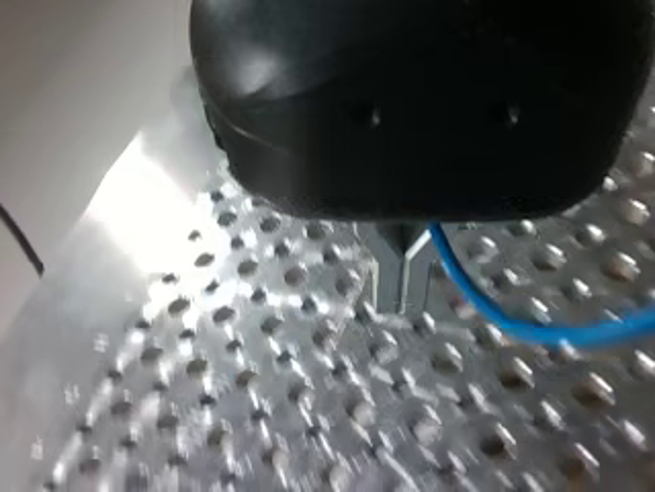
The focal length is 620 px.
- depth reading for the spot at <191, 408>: 201 mm
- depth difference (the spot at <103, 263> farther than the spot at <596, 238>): 66 mm
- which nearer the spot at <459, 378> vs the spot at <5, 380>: The spot at <459, 378>
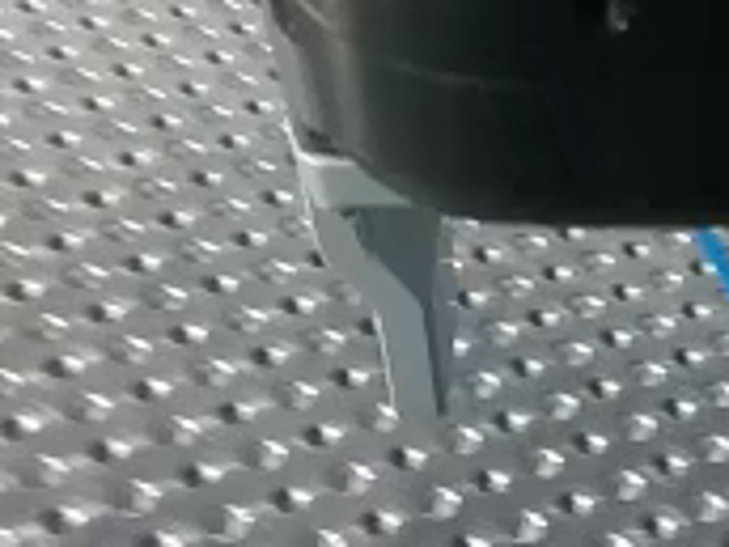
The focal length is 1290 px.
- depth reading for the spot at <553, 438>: 305 mm
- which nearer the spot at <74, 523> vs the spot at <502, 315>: The spot at <74, 523>
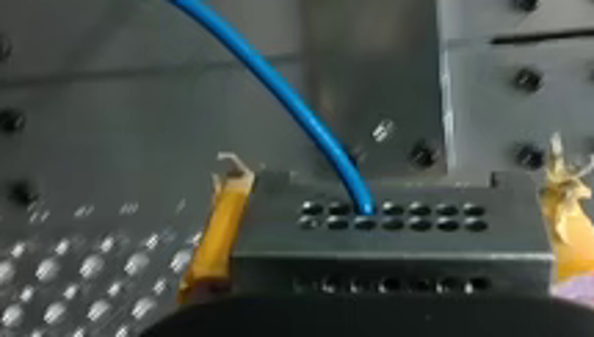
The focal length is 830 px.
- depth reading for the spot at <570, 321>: 85 mm
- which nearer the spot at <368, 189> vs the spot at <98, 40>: The spot at <368, 189>
